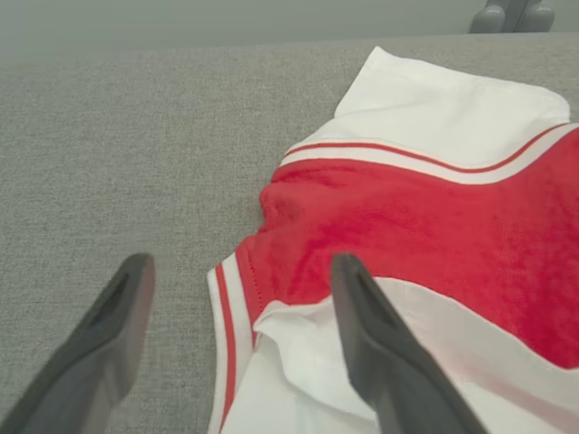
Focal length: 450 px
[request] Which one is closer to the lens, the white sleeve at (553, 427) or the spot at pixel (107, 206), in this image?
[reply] The white sleeve at (553, 427), I think.
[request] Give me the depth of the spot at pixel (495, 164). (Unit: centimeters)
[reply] That's 24.0 centimeters.
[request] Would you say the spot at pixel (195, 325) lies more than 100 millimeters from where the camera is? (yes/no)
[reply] yes
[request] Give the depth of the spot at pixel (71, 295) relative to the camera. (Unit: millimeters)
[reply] About 196 millimeters.
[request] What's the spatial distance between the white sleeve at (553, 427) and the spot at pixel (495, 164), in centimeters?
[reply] I'd say 13.8 centimeters.
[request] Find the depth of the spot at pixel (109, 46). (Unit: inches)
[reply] About 24.3 inches from the camera.
